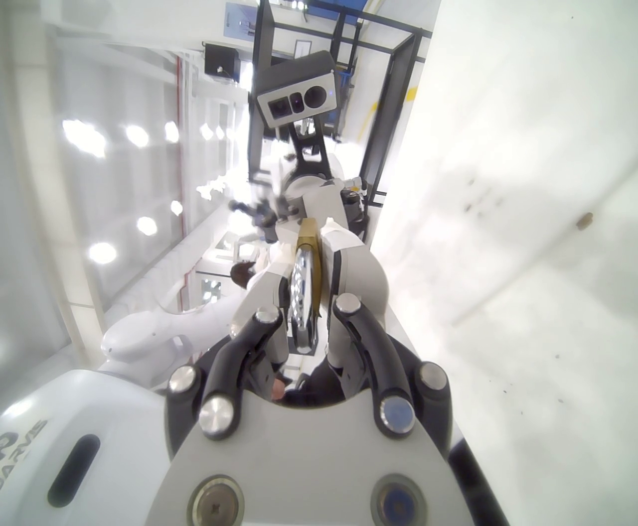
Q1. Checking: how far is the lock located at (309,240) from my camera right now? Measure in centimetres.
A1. approx. 12 centimetres

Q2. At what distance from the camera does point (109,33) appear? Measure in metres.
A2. approx. 3.30 metres

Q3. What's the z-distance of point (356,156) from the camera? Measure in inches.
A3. approx. 162 inches

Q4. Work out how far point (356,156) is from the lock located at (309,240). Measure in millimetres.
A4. approx. 4407 millimetres

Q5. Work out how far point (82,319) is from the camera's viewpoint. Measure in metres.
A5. approx. 3.04 metres

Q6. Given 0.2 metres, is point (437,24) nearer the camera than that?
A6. no

